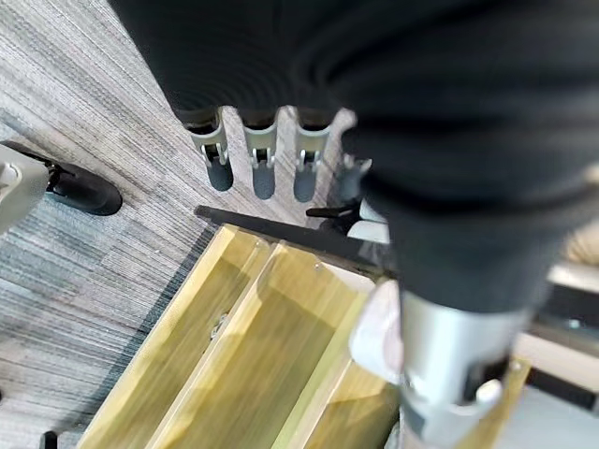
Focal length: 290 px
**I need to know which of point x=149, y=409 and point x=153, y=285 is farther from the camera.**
The farther one is point x=153, y=285.

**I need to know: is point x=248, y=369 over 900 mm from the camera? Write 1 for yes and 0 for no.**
0

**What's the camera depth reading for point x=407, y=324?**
I'd estimate 83 mm.

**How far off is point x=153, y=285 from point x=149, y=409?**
Roughly 215 mm.

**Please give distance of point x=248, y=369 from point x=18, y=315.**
409 mm or so.

